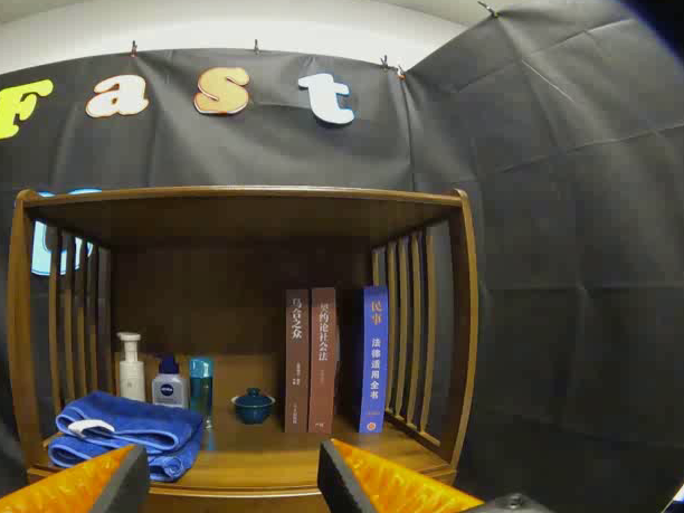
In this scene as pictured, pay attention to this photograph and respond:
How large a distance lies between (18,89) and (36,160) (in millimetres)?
533

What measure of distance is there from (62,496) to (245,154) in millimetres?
1327

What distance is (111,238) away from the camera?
54.2cm

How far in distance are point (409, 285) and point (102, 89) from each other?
1.46m

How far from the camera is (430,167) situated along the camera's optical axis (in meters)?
1.39

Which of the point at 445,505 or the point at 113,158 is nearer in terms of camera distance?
the point at 445,505

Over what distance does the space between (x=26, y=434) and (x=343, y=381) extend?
1.815ft

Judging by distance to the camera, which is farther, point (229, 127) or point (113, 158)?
point (229, 127)

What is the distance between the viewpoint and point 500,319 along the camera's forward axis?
988mm

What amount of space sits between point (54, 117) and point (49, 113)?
45 mm

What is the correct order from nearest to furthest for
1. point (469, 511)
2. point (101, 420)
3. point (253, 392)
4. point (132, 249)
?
point (469, 511), point (101, 420), point (253, 392), point (132, 249)

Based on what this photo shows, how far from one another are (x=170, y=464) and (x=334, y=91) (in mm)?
1627

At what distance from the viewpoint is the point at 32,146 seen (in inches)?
37.45

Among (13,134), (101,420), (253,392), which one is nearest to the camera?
(101,420)

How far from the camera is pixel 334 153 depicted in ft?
4.51

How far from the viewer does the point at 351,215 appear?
0.52 metres

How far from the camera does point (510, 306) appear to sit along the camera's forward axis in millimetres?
969

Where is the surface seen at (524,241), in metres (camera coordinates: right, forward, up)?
(0.542, 0.975, 0.062)

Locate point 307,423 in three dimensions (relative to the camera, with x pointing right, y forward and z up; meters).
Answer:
(-0.042, 0.539, -0.308)

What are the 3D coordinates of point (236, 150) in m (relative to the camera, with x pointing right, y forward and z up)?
(-0.361, 1.253, 0.454)

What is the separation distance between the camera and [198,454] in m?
0.41

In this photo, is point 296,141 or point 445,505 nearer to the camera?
point 445,505

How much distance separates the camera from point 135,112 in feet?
3.84
